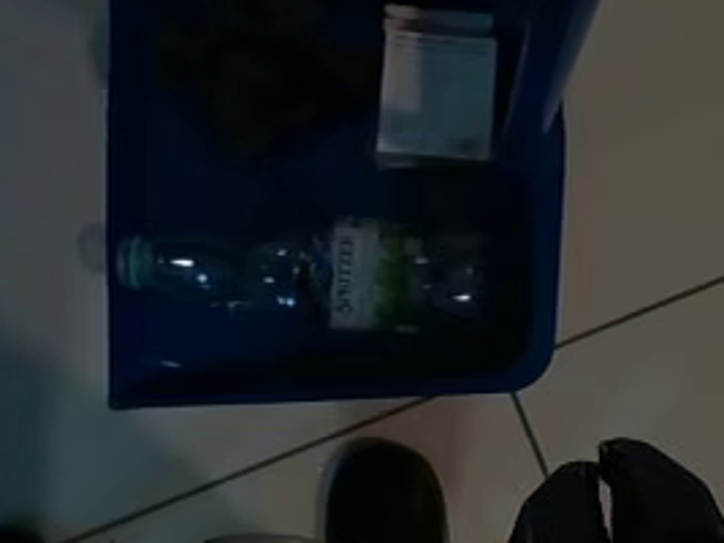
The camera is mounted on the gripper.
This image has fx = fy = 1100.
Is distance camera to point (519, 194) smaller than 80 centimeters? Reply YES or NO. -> YES
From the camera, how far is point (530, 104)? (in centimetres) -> 44.6 centimeters
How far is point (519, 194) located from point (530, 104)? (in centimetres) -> 14.7 centimeters
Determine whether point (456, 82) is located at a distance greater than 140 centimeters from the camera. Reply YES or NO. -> NO
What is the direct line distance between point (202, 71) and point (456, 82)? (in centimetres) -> 14.4 centimeters
